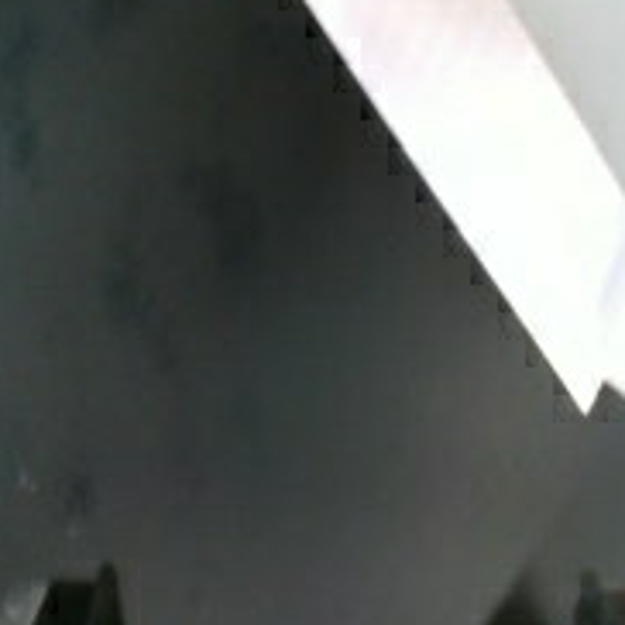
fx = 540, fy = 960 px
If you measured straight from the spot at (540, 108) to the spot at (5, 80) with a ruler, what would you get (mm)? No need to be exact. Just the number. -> 145
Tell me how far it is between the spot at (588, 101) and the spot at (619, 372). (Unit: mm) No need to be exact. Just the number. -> 48
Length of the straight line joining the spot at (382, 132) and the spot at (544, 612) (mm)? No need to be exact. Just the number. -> 101
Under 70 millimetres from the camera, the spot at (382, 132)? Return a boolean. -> false
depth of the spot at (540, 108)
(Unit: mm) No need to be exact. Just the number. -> 156
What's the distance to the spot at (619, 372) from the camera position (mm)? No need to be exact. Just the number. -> 167
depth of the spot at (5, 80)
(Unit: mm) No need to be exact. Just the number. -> 140
